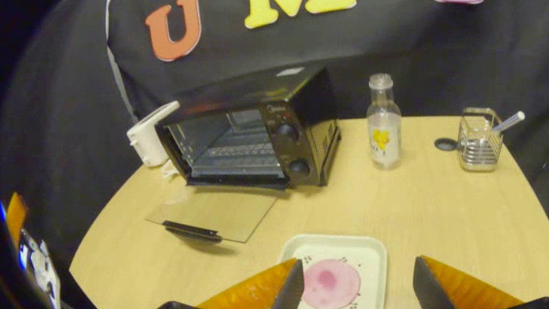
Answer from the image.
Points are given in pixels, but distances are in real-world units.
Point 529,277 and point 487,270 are 7.0 centimetres apart.
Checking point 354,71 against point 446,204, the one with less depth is point 446,204.
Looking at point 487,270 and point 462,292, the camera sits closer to point 462,292.
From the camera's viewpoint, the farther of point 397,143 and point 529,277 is point 397,143.
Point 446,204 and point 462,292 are 30.3 centimetres apart.
